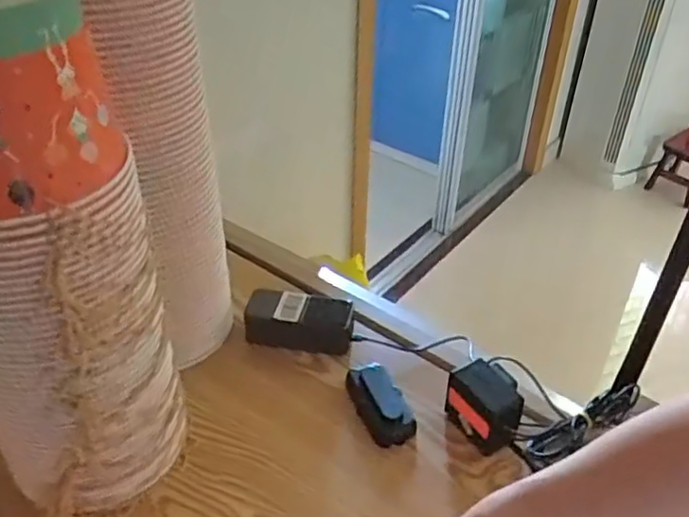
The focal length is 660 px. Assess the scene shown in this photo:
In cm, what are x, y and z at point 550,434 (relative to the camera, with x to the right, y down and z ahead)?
(23.1, 19.6, 71.7)

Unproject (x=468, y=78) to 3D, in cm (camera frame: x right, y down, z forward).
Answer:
(43.4, -62.2, 222.5)

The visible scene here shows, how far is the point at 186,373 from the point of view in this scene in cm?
79.6

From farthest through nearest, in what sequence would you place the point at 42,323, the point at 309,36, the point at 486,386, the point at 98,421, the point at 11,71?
the point at 309,36, the point at 486,386, the point at 98,421, the point at 42,323, the point at 11,71

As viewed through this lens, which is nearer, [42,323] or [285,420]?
[42,323]

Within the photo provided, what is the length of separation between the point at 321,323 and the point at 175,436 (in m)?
0.212

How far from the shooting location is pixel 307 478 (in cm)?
69.9

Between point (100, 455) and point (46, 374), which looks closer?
point (46, 374)

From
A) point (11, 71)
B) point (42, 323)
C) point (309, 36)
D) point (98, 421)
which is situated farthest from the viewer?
point (309, 36)

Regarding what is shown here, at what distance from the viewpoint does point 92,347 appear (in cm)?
54.4

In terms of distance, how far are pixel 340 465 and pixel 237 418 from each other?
128 mm

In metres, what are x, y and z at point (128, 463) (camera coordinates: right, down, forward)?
(-0.194, 0.187, 0.638)

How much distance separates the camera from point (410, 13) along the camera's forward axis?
2271 mm

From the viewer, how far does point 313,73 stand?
1.923 m

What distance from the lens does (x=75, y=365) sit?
0.545 meters

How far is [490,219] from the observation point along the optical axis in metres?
2.703

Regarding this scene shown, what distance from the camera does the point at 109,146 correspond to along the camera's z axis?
50.7 cm

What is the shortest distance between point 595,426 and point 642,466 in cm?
32.4

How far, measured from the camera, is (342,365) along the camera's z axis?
32.22 inches

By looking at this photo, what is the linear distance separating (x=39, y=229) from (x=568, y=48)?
2.218m

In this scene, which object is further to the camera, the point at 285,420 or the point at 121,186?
the point at 285,420

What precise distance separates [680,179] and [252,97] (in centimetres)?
172.6

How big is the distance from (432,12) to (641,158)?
41.09 inches
